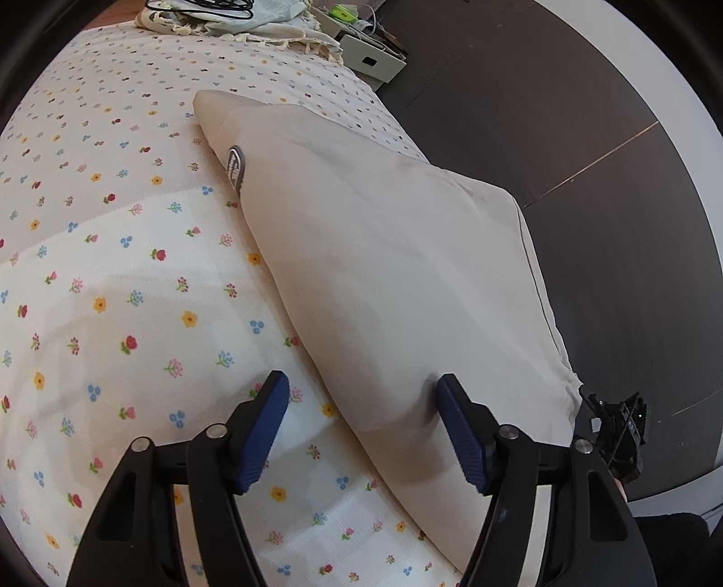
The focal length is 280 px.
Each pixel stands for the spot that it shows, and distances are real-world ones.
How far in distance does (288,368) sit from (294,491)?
0.062 meters

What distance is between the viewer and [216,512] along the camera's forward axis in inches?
1.80

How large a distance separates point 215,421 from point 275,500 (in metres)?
0.046

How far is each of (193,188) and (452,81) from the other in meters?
1.249

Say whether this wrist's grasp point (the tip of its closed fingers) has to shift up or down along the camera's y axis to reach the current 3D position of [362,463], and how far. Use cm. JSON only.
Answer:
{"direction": "down", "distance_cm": 5.1}

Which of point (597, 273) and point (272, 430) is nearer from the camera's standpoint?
point (272, 430)

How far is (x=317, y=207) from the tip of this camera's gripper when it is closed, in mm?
86

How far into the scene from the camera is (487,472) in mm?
68

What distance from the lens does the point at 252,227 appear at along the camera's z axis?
0.438 feet

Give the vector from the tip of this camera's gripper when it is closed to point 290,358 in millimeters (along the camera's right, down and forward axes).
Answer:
(-34, -9, 2)

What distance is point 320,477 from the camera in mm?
118

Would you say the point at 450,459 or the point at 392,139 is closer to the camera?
the point at 450,459

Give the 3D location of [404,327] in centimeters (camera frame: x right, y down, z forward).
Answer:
(2.2, 1.0, 13.7)

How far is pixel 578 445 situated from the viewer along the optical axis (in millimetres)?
65

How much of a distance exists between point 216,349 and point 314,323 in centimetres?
4.7

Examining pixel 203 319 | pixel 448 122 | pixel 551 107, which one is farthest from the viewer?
pixel 448 122

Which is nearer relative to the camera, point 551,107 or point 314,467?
point 314,467

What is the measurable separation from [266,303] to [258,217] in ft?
0.144

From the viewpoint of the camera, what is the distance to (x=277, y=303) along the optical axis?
0.455 ft

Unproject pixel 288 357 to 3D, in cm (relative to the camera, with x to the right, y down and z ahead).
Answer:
(-3.5, 2.5, 13.2)

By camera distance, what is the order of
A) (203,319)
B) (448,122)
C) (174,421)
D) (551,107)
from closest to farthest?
1. (174,421)
2. (203,319)
3. (551,107)
4. (448,122)

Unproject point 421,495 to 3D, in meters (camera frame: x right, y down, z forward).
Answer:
(0.033, 0.102, 0.122)

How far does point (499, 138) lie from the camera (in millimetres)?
848

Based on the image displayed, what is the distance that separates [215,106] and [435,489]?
26.7cm

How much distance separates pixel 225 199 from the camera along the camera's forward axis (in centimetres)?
13.9

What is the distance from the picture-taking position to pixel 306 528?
0.333ft

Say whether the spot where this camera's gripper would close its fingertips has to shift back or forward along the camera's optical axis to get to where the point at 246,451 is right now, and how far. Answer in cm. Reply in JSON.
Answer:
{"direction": "back", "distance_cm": 6.3}
